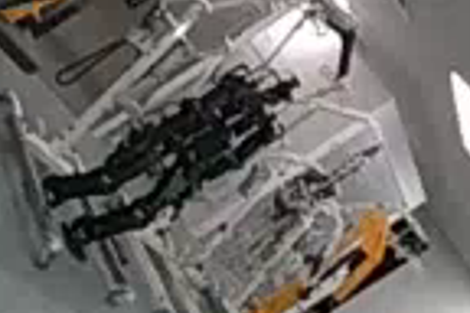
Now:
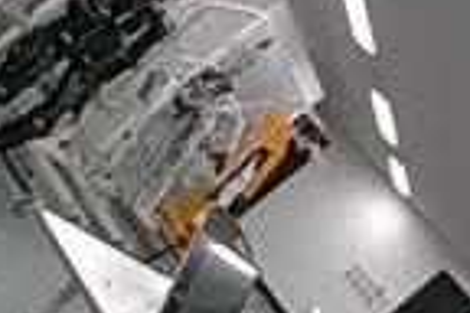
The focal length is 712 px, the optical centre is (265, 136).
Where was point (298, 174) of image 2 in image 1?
[392, 276]
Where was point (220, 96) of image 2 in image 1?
[321, 200]
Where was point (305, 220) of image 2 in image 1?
out of view
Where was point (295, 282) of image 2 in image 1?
out of view
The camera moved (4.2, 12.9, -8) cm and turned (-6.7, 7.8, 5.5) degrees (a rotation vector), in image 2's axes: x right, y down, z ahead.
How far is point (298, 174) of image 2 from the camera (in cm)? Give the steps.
Match in image 1: (392, 276)
Lens distortion: small
With the camera's turn undone = (392, 276) rotated by (6.7, -7.8, -5.5) degrees = (301, 182)
Parallax in y = 182 - 174 = 8 px, too small to triangulate
Estimated depth ~ 850.2 cm
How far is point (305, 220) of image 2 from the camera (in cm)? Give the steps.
Match in image 1: out of view, so can't triangulate
Estimated depth ~ 837.7 cm
